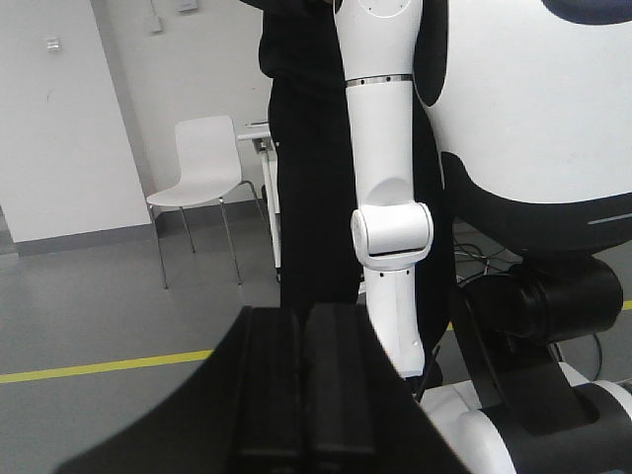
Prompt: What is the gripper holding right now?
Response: Nothing, as far as can be seen.

Prompt: which of pixel column 24, row 391 and the white chair at column 202, row 168 does the camera see from farther away
Reply in plain English.
Response: The white chair at column 202, row 168, by depth.

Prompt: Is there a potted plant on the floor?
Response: No, there isn't.

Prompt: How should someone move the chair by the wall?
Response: Lift it by its seat or backrest.

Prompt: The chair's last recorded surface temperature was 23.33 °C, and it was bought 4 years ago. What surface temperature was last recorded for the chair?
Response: The chair's last recorded surface temperature was 23.33 °C.

